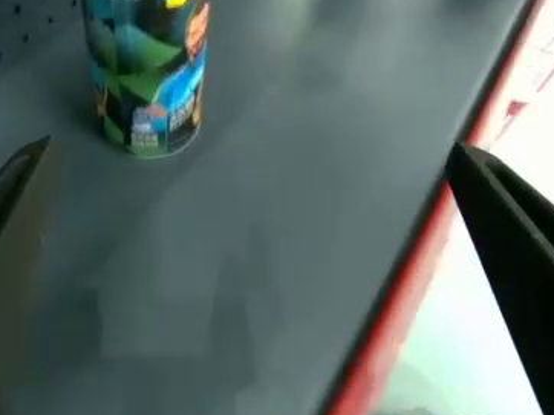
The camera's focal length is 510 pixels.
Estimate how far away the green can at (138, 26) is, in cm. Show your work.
Real size ≈ 6.5 cm
Endpoints: (84, 26), (208, 26)
Size in pixels = 208 − 84 = 124 px
Depth = focal length × real size ÷ size in pixels = 510 × 6.5 ÷ 124 = 26.7 cm
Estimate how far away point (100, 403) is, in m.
0.243
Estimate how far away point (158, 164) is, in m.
0.324
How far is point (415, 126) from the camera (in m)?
0.353
